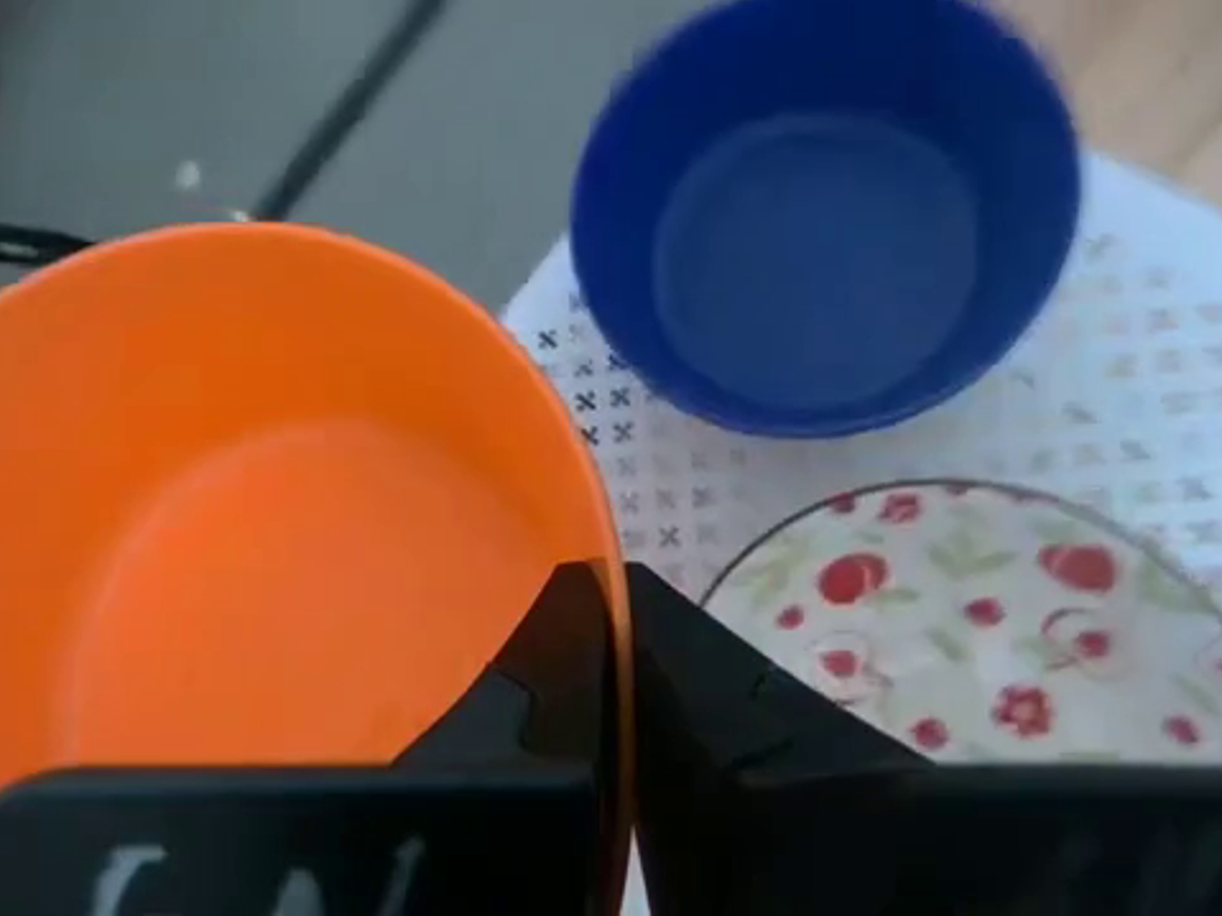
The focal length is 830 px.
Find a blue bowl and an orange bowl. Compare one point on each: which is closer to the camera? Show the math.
Blue bowl: at (825, 192), depth ~ 24.5 cm
Orange bowl: at (190, 519), depth ~ 14.7 cm
Depths: 14.7 < 24.5
Closer: orange bowl
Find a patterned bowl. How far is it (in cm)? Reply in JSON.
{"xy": [963, 605], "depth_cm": 21.3}
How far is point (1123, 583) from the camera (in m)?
0.174
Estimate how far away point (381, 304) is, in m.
0.118
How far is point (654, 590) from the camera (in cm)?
9.5
